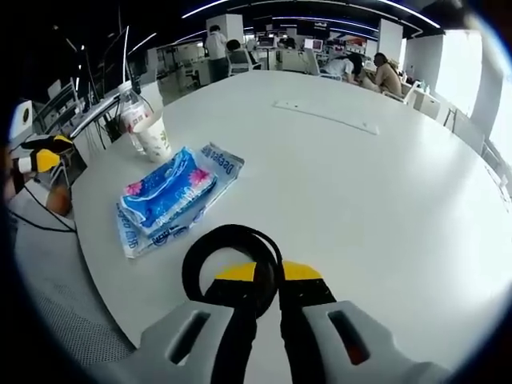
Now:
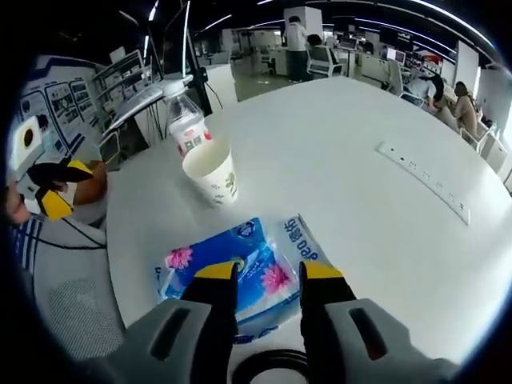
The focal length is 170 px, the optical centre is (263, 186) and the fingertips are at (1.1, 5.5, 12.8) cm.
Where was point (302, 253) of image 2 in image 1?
[216, 160]
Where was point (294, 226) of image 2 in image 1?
[207, 148]
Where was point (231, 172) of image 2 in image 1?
[164, 131]
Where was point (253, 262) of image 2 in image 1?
[179, 163]
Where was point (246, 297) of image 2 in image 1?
[179, 191]
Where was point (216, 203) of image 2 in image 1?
[156, 155]
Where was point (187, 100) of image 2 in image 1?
[134, 93]
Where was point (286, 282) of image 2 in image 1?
[205, 177]
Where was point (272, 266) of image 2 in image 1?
[195, 171]
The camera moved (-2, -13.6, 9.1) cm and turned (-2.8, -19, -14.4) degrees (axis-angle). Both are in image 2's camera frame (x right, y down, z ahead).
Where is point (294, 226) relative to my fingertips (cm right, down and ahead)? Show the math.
In image 1: (207, 148)
Lens distortion: small
With the camera's turn undone = (207, 148) rotated by (2.8, 19, 14.4) degrees = (276, 135)
Shift in y = 135 - 226 = -91 px
Pixels from centre = 135 - 186 = -51 px
Depth = (focal length · move down - pixels from centre · move ahead) / shift = (170 · (-13.6) - (-51) · 9.1) / (-91) = (-2312 - (-464.1)) / (-91) = -1847.9 / (-91) = 20.3 cm
Right of the camera ≈ 3.8 cm
Down from the camera ≈ 4.9 cm
Offset = (right, down, depth) - fingertips = (3.8, 4.9, 20.3) - (1.1, 5.5, 12.8) = (2.7, -0.6, 7.5) cm
Between the fingers? no
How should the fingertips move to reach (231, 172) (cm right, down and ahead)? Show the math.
In image 1: (164, 131)
Lens distortion: too large to triangulate
Depth by eye ≈ 21.5 cm
Right of the camera = (x - centre x) · depth / focal length = (231 - 263) · 21.5 / 170 = -4.0 cm
Down from the camera = (y - centre y) · depth / focal length = (172 - 186) · 21.5 / 170 = -1.8 cm
Offset = (right, down, depth) - fingertips = (-4.0, -1.8, 21.5) - (1.1, 5.5, 12.8) = (-5.1, -7.3, 8.7) cm
Between the fingers? no
